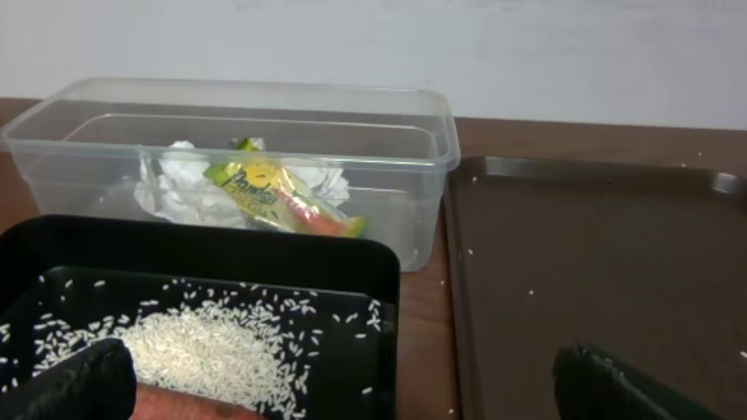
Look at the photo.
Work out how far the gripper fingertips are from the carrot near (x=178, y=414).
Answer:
19.0 cm
